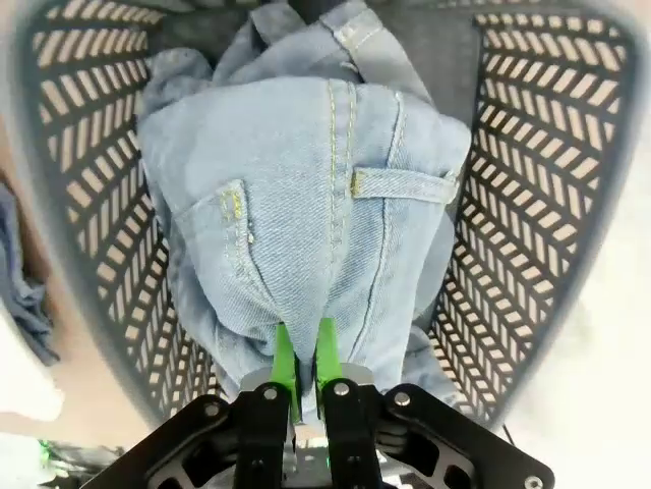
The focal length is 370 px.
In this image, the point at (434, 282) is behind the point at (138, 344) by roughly twelve centimetres.
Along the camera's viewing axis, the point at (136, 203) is seventeen centimetres out.
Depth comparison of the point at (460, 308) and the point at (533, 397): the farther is the point at (533, 397).
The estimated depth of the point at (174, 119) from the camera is fourteen centimetres.
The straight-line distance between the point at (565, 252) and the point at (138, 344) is twenty-one centimetres.
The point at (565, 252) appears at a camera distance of sixteen centimetres.
